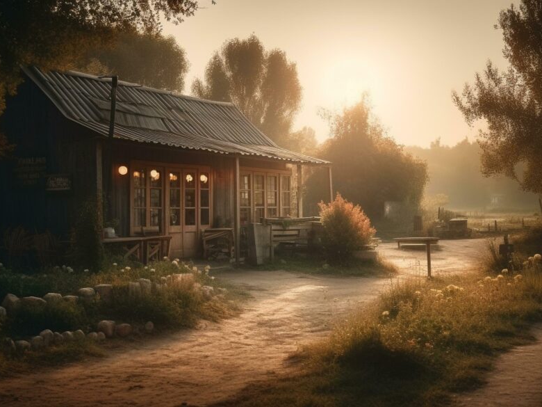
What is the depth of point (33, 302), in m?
7.66
